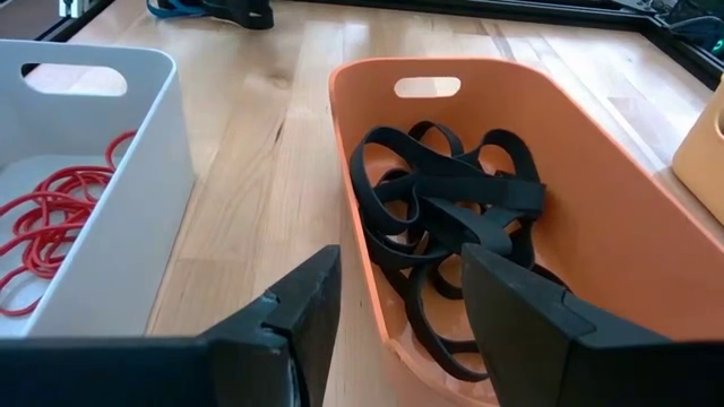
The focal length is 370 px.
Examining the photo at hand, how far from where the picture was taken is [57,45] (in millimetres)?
206

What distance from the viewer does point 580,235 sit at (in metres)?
0.220

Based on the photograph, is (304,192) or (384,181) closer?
(384,181)

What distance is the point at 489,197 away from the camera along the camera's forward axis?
210 millimetres

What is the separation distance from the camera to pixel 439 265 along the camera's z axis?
0.682ft

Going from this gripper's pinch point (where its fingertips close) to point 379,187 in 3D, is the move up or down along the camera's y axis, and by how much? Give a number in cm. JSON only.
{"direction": "up", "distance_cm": 2.7}

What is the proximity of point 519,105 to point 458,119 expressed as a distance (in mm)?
42

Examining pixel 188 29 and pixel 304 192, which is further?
pixel 188 29

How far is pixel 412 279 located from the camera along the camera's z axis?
0.193m

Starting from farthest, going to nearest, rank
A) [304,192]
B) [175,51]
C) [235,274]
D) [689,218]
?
[175,51]
[304,192]
[235,274]
[689,218]

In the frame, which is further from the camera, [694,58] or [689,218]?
[694,58]

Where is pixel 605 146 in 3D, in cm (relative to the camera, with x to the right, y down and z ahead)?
(13.6, -3.1, 20.2)

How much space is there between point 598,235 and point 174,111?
248 millimetres

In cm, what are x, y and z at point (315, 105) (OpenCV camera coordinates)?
(-4.0, -8.6, 32.8)

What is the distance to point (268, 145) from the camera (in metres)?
0.287

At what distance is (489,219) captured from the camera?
0.196m

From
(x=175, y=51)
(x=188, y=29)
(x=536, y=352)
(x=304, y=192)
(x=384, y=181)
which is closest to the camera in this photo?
(x=536, y=352)

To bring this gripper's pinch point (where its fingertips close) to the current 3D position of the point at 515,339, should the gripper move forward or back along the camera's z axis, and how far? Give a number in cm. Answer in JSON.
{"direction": "back", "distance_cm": 3.5}

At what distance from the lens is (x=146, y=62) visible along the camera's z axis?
213mm

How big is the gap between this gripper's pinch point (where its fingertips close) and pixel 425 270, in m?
0.088

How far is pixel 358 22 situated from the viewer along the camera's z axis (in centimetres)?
46.3

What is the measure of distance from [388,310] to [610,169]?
0.145m

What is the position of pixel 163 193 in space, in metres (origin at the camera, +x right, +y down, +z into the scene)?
(-0.104, -0.005, 0.194)

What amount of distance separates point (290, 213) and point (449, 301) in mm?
114

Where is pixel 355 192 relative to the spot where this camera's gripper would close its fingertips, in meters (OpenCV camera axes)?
(-0.013, -0.024, 0.088)

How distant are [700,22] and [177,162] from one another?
630 millimetres

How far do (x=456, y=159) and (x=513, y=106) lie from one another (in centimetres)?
7.5
